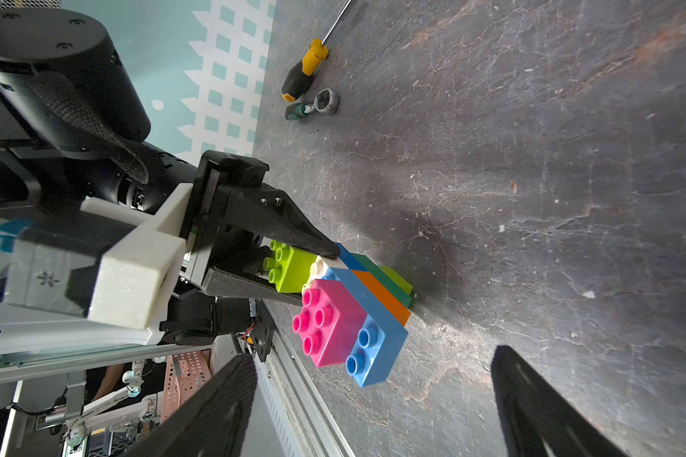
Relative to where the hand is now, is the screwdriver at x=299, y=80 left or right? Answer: left
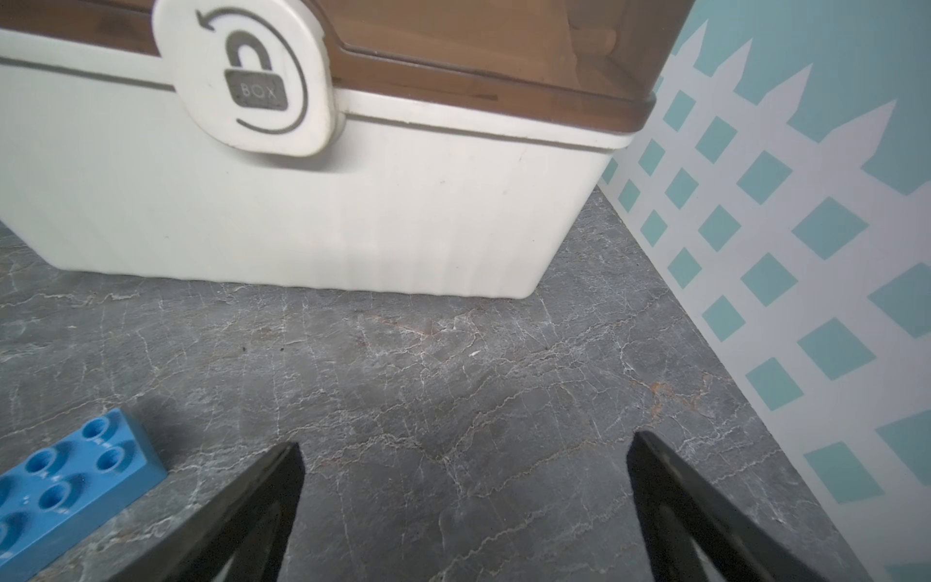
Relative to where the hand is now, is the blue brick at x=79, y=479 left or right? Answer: left
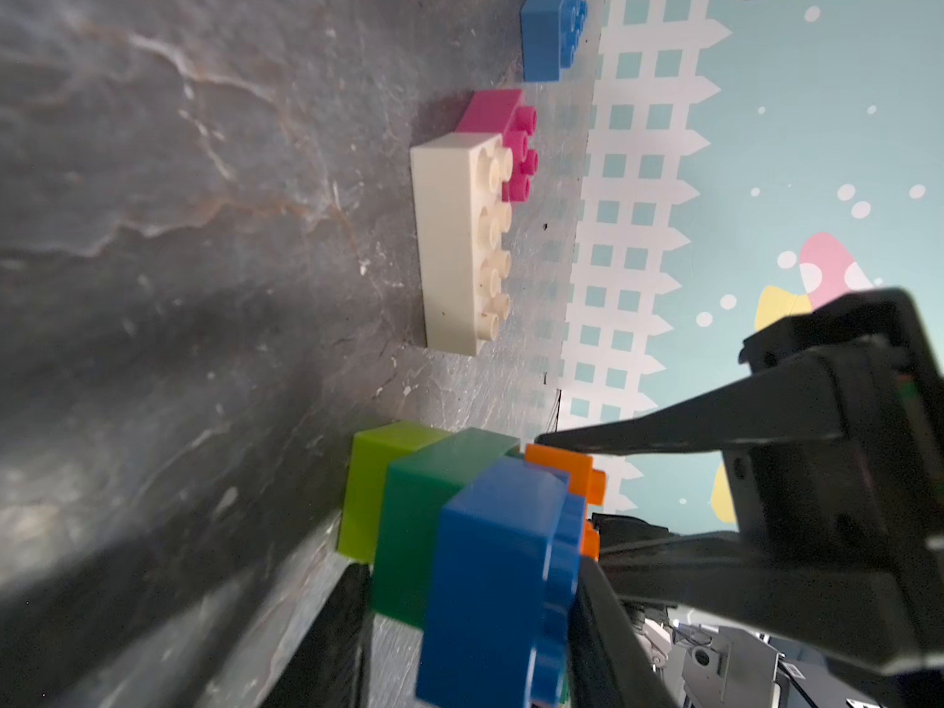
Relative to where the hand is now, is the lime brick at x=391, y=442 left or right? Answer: left
